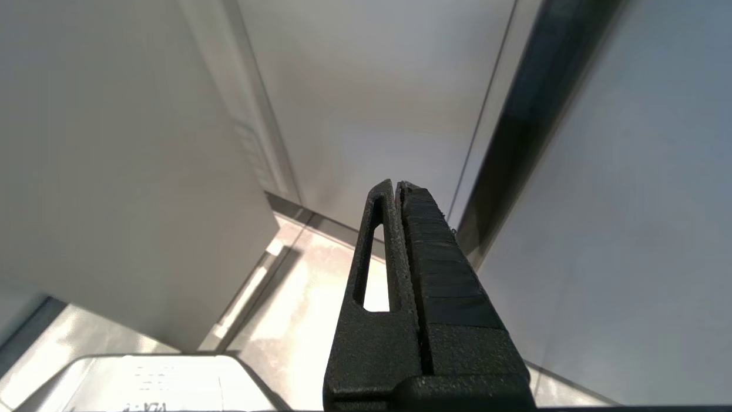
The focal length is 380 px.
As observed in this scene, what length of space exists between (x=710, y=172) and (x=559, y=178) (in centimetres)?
10.4

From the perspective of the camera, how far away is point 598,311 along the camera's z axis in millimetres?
465

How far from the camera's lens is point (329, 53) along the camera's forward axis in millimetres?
454

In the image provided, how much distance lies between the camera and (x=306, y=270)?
34.39 inches

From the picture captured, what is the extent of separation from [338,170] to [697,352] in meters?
0.539

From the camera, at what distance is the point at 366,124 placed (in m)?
0.529

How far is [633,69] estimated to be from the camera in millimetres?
240

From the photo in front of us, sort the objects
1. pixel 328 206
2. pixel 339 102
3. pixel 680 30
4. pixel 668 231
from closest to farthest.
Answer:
pixel 680 30 → pixel 668 231 → pixel 339 102 → pixel 328 206

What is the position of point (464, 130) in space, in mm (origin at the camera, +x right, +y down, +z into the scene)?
(120, -92, 463)

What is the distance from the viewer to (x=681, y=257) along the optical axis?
0.332 m

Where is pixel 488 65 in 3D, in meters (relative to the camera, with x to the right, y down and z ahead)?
(0.123, -0.141, 0.379)

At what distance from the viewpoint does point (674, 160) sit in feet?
0.883

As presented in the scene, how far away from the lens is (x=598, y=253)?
0.384 meters

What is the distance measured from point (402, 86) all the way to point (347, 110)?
103mm

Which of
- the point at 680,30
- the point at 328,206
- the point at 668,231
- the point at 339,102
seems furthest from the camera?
the point at 328,206

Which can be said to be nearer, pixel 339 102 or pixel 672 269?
pixel 672 269

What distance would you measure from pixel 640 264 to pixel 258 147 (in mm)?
614

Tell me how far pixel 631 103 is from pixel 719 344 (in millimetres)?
320

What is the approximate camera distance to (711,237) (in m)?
0.301

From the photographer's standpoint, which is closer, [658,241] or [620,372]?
[658,241]

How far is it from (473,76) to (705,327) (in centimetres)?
35.4

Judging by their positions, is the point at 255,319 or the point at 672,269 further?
the point at 255,319

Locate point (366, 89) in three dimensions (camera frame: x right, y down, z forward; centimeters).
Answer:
(0.0, -14.6, 47.7)
